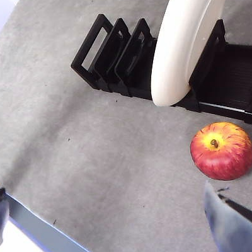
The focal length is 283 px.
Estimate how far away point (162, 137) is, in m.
0.459
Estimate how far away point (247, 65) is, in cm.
42.4
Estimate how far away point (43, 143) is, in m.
0.599
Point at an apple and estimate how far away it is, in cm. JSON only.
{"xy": [222, 150], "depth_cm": 33.8}
